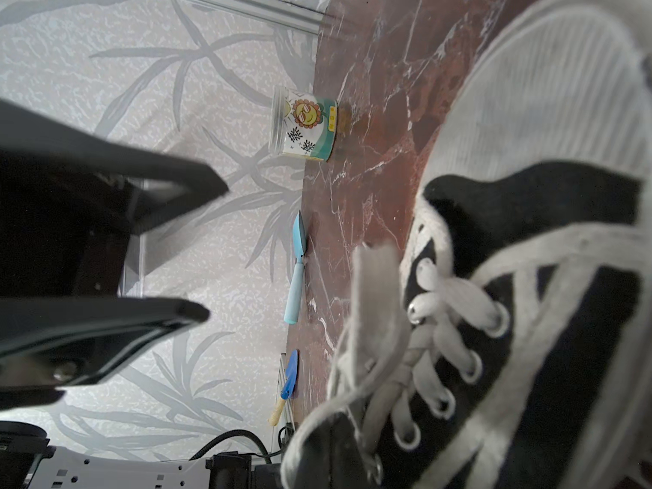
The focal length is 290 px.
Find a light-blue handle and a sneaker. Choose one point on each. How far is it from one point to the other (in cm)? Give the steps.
Light-blue handle: at (292, 307), depth ≈ 51.9 cm
Sneaker: at (552, 334), depth ≈ 6.1 cm
Gap across the image ≈ 12.8 cm
Depth gap = 51.9 - 6.1 = 45.8 cm
Total distance = √(gap across the image² + depth gap²) = √(12.8² + 45.8²) = 47.6 cm
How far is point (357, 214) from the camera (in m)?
0.300
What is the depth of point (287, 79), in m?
0.643
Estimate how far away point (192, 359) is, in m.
0.722
